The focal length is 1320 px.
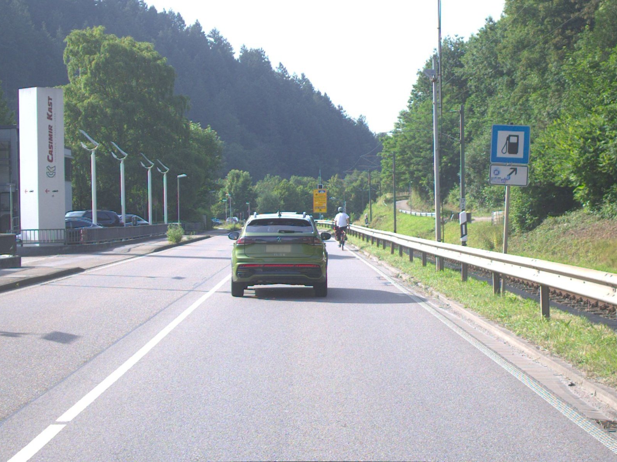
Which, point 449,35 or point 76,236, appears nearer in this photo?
point 449,35

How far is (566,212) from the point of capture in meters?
68.4

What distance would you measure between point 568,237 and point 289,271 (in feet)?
132

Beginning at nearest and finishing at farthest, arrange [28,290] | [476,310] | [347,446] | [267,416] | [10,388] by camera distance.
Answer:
1. [347,446]
2. [267,416]
3. [10,388]
4. [476,310]
5. [28,290]

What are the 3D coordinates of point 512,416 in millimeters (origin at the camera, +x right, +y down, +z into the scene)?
(1534, 1390, 9932)

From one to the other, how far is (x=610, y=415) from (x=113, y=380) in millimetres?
4449

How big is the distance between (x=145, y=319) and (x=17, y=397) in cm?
760

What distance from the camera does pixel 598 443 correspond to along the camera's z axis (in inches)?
347

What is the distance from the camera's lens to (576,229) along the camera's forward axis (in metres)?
61.6

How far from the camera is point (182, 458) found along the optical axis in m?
8.24

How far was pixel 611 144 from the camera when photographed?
57287 millimetres

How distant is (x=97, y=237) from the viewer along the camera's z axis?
2031 inches

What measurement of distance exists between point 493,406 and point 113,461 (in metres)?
3.56

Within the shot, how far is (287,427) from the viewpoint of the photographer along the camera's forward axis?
9257 mm

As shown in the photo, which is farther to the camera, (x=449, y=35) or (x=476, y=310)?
(x=449, y=35)

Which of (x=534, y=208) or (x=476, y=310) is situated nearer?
(x=476, y=310)

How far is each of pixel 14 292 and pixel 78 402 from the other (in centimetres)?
1465

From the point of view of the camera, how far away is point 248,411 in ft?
33.2

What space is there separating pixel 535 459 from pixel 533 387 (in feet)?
10.9

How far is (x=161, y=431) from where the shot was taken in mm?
9070

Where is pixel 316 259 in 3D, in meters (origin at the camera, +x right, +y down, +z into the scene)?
(0.13, 0.47, 22.40)

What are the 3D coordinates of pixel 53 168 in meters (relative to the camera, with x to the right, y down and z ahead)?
(-9.46, -2.29, 49.06)

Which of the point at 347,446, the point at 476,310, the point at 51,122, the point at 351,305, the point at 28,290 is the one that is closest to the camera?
the point at 347,446
